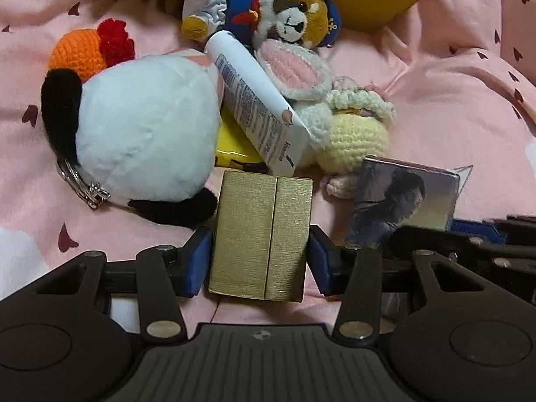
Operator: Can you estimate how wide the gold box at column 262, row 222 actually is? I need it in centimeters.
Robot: 4.1 centimeters
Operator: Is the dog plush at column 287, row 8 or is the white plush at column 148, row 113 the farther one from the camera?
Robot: The dog plush is further.
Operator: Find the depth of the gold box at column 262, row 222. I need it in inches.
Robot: 5.7 inches, roughly.
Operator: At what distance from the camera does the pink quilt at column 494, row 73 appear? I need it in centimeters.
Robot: Looks like 23.4 centimeters.
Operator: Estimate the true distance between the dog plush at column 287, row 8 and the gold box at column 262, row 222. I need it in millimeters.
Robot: approx 159 millimeters
